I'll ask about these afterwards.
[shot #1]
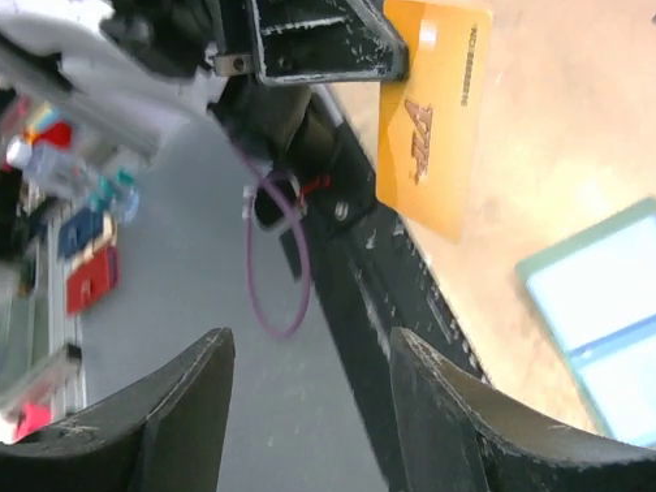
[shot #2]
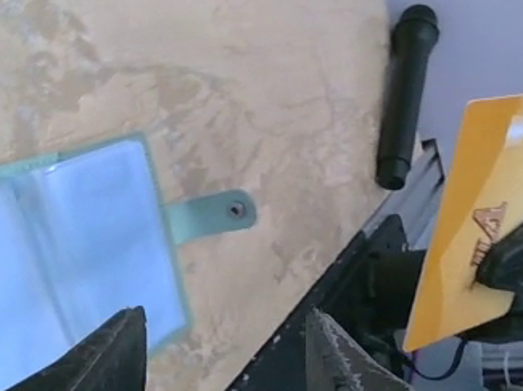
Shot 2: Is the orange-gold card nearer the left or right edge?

right

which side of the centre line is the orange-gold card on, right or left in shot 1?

right

